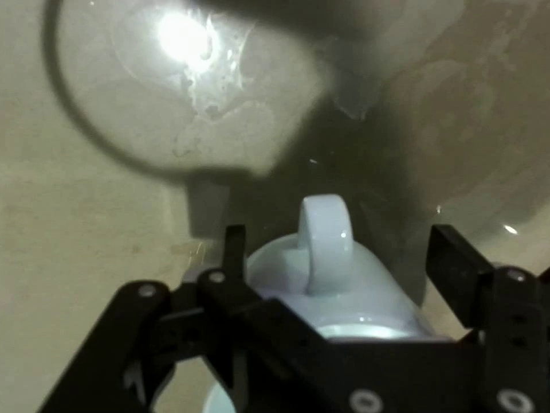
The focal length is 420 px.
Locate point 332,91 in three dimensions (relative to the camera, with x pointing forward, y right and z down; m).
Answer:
(0.165, 0.022, -0.045)

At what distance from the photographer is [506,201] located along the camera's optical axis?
18.9 centimetres

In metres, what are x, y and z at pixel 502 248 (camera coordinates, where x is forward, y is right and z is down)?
(0.198, 0.106, 0.019)

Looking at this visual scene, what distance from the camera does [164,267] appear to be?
194 mm

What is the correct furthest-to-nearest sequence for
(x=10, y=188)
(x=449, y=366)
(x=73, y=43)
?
(x=10, y=188) → (x=73, y=43) → (x=449, y=366)

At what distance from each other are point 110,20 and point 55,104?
39 millimetres

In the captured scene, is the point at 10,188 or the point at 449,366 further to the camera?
the point at 10,188

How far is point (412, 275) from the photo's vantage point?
0.663ft

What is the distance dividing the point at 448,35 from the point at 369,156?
53mm

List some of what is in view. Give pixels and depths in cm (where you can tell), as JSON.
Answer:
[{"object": "counter", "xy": [39, 269], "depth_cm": 19.1}, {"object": "white mug", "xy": [370, 301]}]

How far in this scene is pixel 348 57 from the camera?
160 mm

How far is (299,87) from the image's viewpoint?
16.4 cm

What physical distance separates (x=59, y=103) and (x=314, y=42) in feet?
0.330

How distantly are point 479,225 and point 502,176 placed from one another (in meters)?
0.024

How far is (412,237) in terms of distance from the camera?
0.636ft

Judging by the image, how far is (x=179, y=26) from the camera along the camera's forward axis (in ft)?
0.500

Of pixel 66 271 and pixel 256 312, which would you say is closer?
pixel 256 312

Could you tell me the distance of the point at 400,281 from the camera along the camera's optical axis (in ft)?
0.667
